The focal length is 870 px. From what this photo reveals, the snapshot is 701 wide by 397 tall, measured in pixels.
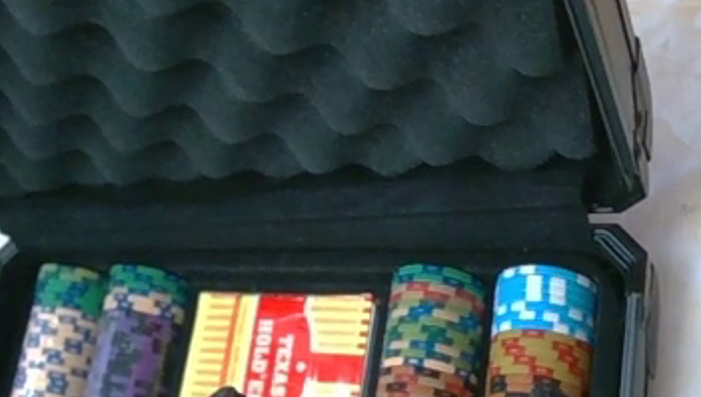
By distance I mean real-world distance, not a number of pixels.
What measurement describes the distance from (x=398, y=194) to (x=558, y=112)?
8.1cm

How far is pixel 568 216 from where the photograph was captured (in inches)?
12.45

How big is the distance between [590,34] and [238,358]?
210 mm

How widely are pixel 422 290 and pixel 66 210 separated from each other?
18.1 centimetres

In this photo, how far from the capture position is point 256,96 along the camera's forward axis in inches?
12.16

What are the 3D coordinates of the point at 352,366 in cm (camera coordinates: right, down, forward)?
(0.1, 6.9, 35.1)

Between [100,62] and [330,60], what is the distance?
0.282 ft

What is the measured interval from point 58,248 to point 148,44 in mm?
166

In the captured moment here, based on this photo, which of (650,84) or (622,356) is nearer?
(622,356)

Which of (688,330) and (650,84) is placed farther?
(650,84)

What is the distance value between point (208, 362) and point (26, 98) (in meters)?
0.132

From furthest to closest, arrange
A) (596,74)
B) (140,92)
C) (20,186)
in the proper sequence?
1. (20,186)
2. (140,92)
3. (596,74)

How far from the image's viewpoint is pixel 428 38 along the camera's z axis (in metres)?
0.269

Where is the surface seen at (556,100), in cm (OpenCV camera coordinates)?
(6.8, -3.2, 28.5)

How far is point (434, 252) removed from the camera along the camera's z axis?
351 mm

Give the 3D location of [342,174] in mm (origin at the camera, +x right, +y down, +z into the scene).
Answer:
(-3, -9, 357)

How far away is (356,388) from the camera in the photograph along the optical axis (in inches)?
13.64

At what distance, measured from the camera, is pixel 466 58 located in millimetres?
274

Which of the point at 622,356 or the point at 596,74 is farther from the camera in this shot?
the point at 622,356

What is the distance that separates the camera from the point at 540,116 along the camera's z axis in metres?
0.293

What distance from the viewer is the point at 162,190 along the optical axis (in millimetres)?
394

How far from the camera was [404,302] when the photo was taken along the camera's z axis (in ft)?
1.115

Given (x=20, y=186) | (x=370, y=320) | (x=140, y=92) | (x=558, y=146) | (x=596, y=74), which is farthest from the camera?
(x=20, y=186)
